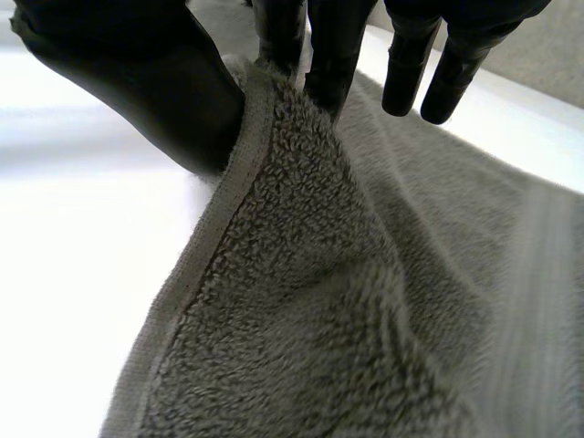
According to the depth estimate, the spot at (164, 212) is 19.9 cm from the camera.
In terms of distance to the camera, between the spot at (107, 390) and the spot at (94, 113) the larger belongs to the spot at (94, 113).
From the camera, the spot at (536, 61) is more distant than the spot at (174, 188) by 42.2 cm.
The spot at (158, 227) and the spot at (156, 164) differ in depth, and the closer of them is the spot at (158, 227).
